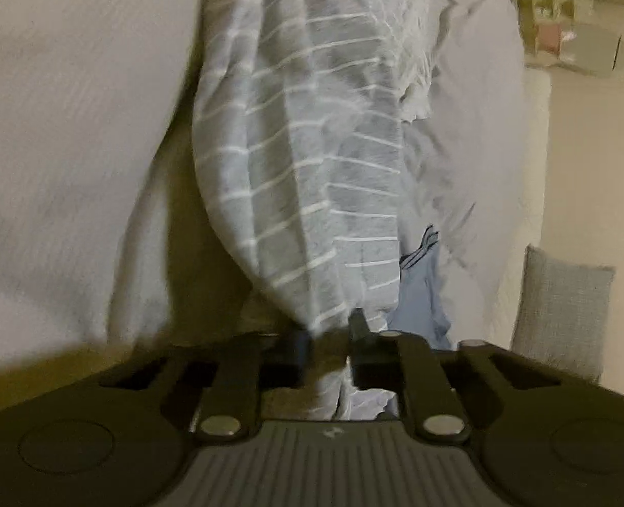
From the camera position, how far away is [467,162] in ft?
1.842

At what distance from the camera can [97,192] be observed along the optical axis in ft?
0.340

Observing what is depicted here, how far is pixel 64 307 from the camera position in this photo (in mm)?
100

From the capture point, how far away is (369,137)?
149 mm

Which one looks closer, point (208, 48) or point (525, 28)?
point (208, 48)

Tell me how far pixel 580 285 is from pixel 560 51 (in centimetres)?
105.4

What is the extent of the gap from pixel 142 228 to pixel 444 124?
45.7 cm

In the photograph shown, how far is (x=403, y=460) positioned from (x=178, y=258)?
108mm

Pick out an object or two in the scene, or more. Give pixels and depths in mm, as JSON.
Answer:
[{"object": "pale off-white bed sheet", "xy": [33, 102], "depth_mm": 75}]

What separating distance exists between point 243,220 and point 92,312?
59 millimetres

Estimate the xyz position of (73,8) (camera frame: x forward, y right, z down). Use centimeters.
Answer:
(7.6, -6.9, -6.7)

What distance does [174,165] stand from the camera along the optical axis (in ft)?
0.413

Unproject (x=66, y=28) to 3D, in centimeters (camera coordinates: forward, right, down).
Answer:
(7.6, -7.0, -6.1)

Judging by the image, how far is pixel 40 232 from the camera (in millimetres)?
88

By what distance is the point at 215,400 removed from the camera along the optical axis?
0.069 m

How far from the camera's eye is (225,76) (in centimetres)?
12.5

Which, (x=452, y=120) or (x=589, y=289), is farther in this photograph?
(x=589, y=289)

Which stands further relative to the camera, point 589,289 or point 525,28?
point 525,28
